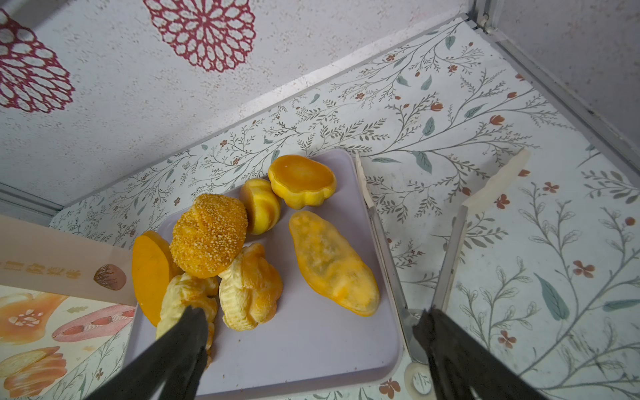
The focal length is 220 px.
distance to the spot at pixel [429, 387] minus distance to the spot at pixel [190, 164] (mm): -304
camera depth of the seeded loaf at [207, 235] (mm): 230
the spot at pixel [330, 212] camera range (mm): 308
